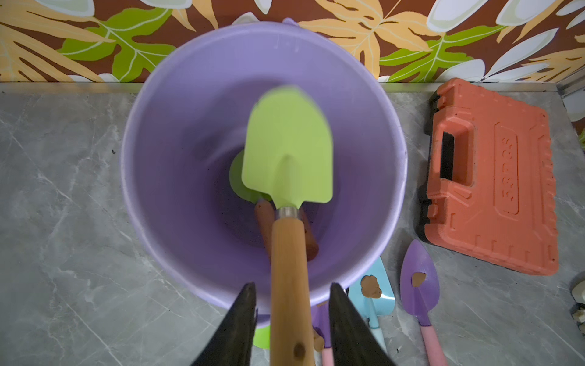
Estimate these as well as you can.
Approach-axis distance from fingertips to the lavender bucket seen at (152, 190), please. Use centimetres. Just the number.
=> 6.4
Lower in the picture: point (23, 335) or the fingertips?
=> point (23, 335)
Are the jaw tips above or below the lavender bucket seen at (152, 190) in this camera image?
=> below
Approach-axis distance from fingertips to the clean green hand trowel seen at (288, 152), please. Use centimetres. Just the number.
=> 9.1
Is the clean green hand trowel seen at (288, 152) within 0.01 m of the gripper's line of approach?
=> no
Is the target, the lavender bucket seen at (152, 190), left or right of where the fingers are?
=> left
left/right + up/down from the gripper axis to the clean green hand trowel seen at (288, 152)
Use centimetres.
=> left by 0.2, up by 3.4
